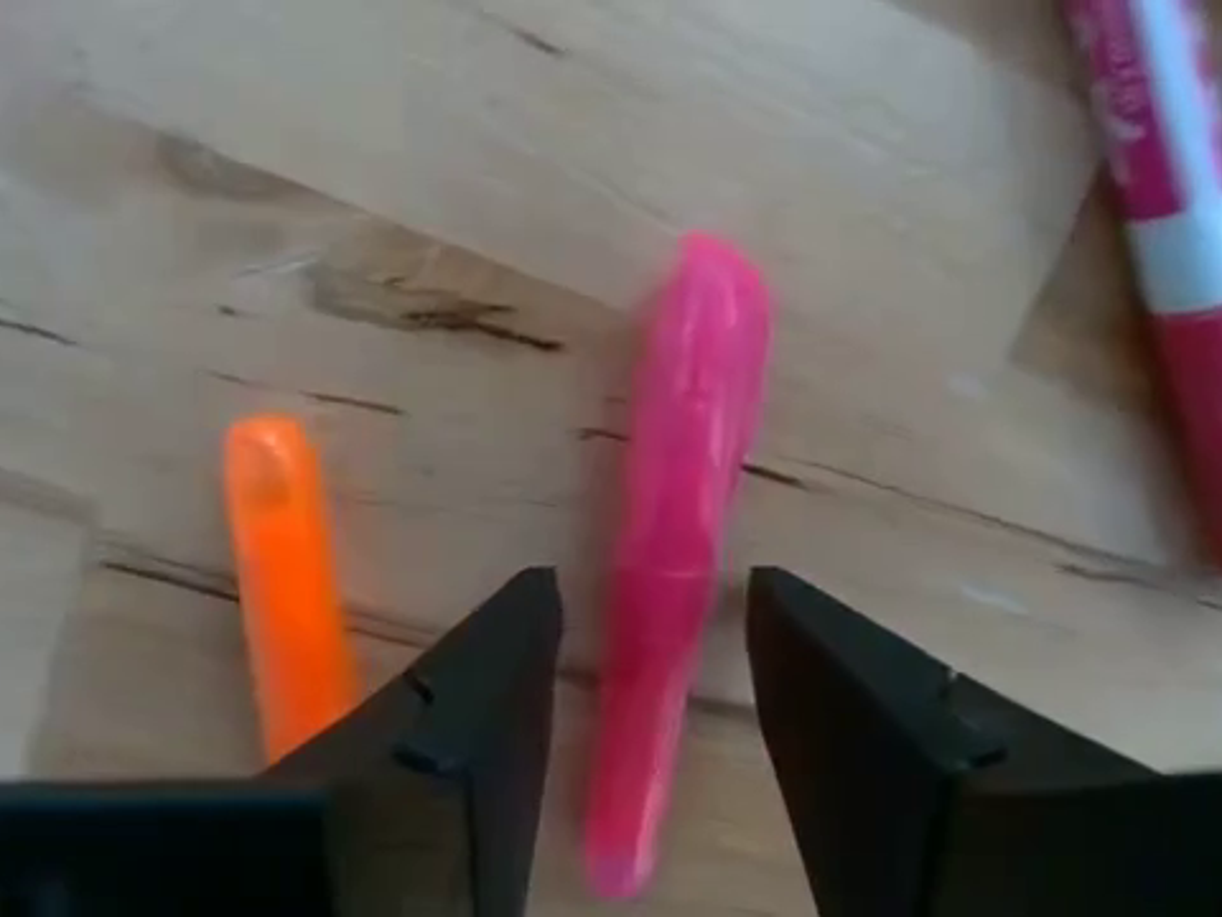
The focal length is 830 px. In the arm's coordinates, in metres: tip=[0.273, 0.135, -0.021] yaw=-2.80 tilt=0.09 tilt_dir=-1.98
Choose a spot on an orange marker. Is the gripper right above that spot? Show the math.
Orange marker: pixel (283, 584)
Going straight down, the gripper lands at: (656, 603)
Offset right in the image ≈ -0.045 m
Offset up in the image ≈ 0.008 m
Image right, in the arm's axes = (cos(yaw), sin(yaw)) = (cos(-2.80), sin(-2.80)) = (-0.942, -0.335)
Image up, in the arm's axes = (-sin(yaw), cos(yaw)) = (0.335, -0.942)
Move = offset right · image right + offset up · image up = -0.045 · (-0.942, -0.335) + 0.008 · (0.335, -0.942) = (0.045, 0.008) m
Goal = tip + move = (0.273, 0.135) + (0.045, 0.008) = (0.318, 0.143) m
Distance to move = √(0.045² + 0.008²) = 0.046 m
Lined up (within 0.02 m)? 0.046 ≥ 0.02, so no
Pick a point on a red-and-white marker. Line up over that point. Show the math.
Red-and-white marker: pixel (1192, 291)
Going straight down, the gripper lands at: (656, 603)
Offset right in the image ≈ 0.063 m
Offset up in the image ≈ 0.041 m
Image right, in the arm's axes = (cos(yaw), sin(yaw)) = (cos(-2.80), sin(-2.80)) = (-0.942, -0.335)
Image up, in the arm's axes = (-sin(yaw), cos(yaw)) = (0.335, -0.942)
Move = offset right · image right + offset up · image up = 0.063 · (-0.942, -0.335) + 0.041 · (0.335, -0.942) = (-0.046, -0.060) m
Goal = tip + move = (0.273, 0.135) + (-0.046, -0.060) = (0.227, 0.075) m
Distance to move = √((-0.046)² + (-0.060)²) = 0.076 m
Lined up before the move (within 0.02 m)? 0.076 ≥ 0.02, so no
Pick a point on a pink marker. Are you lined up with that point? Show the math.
Pink marker: pixel (660, 533)
Going straight down, the gripper lands at: (656, 603)
Offset right in the image ≈ -0.001 m
Offset up in the image ≈ 0.013 m
Image right, in the arm's axes = (cos(yaw), sin(yaw)) = (cos(-2.80), sin(-2.80)) = (-0.942, -0.335)
Image up, in the arm's axes = (-sin(yaw), cos(yaw)) = (0.335, -0.942)
Move = offset right · image right + offset up · image up = -0.001 · (-0.942, -0.335) + 0.013 · (0.335, -0.942) = (0.005, -0.012) m
Goal = tip + move = (0.273, 0.135) + (0.005, -0.012) = (0.278, 0.123) m
Distance to move = √(0.005² + (-0.012)²) = 0.013 m
Lined up (within 0.02 m)? 0.013 < 0.02, so yes
